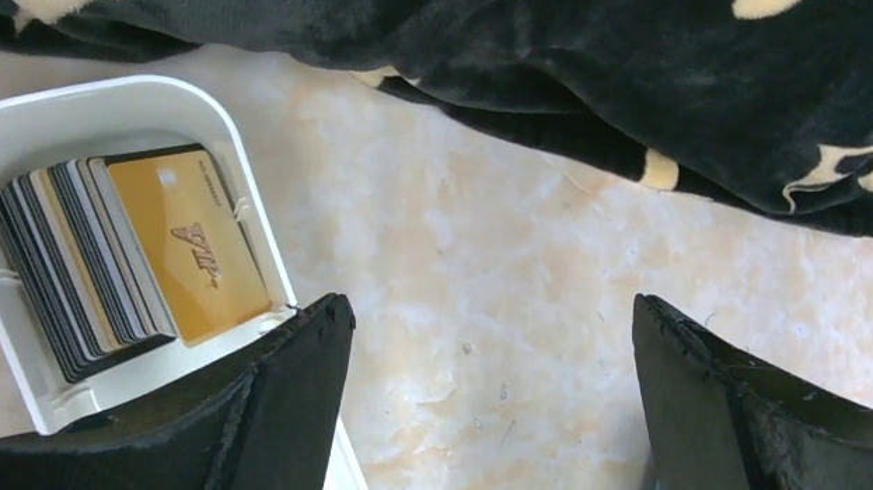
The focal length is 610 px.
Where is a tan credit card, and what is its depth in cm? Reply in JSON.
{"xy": [168, 186], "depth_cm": 28.3}
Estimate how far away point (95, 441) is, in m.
0.061
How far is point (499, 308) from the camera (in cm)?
39.1
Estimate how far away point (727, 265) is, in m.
0.489
